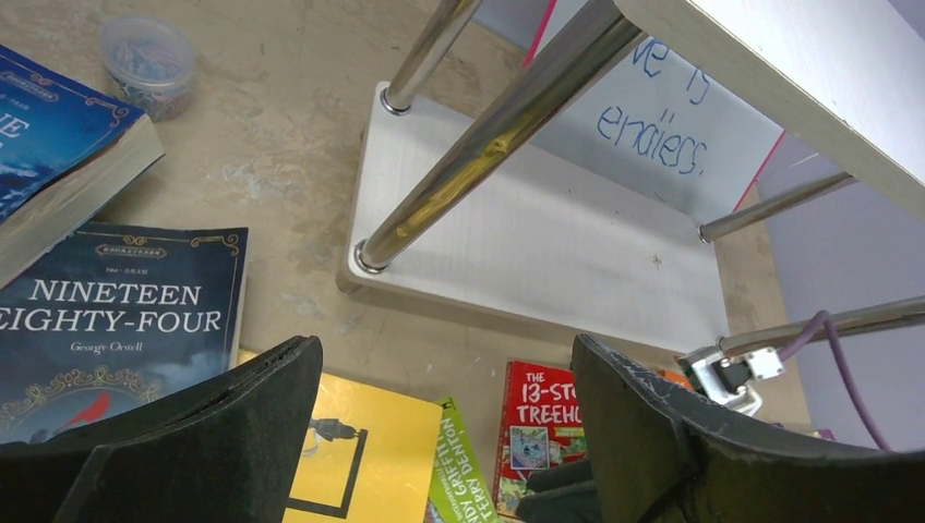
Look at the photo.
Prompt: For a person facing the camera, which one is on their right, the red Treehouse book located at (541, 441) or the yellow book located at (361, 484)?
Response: The yellow book

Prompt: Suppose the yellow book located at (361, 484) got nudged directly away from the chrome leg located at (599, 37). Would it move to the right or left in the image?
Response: Left

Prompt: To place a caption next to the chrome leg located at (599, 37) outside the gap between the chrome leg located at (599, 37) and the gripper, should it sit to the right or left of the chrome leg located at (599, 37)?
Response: Right

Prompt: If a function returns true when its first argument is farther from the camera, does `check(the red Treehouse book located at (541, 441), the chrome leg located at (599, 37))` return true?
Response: Yes

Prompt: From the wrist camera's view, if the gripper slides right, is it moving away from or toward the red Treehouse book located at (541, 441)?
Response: Toward

